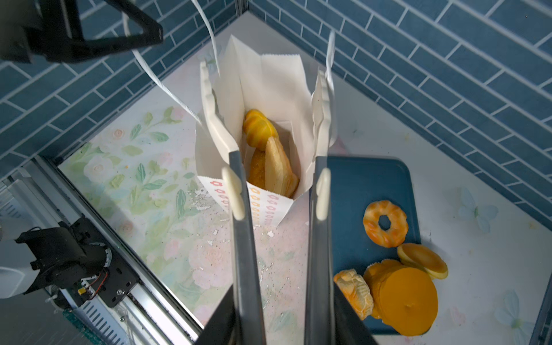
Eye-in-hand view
in this photo, which way does the white paper bag seen at 257,82 have to slide to end up at the smaller pastry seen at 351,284: right or left?
right
Which way in the image, up or down, should the robot move the smaller pastry to put it at the white paper bag seen at 257,82?
up
Does a forward translation of 30 centimetres leave the gripper's fingertips short of the point level with the smaller pastry?
no
